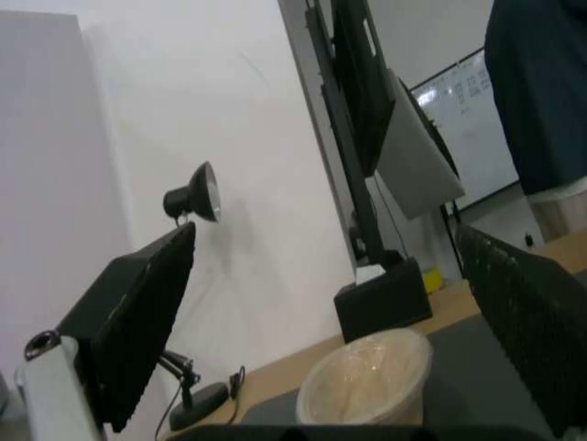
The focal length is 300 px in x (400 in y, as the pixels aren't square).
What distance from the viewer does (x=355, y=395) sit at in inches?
15.72

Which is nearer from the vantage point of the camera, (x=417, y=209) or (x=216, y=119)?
(x=216, y=119)

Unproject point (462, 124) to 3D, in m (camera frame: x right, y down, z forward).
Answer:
(1.421, -0.624, 2.435)

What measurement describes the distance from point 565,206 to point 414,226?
5.851 ft

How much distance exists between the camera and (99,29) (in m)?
1.069

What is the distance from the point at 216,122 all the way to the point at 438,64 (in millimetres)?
2480

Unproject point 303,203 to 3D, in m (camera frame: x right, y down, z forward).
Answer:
(0.035, -0.046, 0.896)

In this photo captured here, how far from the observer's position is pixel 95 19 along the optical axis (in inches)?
42.28

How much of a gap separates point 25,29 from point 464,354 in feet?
4.376

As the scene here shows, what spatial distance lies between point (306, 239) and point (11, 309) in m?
0.784

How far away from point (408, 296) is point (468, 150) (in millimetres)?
2217

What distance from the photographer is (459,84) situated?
2.443m

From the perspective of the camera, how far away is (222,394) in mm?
778

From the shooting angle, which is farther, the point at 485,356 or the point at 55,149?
the point at 55,149

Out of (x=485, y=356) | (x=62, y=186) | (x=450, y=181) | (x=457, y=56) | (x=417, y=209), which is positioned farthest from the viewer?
(x=457, y=56)

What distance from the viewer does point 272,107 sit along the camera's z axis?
910 millimetres

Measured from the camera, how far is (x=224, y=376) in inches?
37.75

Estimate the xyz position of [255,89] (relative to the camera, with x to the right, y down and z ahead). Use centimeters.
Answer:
(-11.5, -31.5, 92.0)

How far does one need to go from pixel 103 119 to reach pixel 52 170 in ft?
0.832

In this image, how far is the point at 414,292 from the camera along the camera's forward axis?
654 mm

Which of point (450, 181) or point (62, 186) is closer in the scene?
point (62, 186)

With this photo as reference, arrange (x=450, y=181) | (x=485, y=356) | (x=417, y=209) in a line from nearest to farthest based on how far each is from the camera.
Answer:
(x=485, y=356) < (x=450, y=181) < (x=417, y=209)

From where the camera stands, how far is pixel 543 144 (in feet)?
3.348
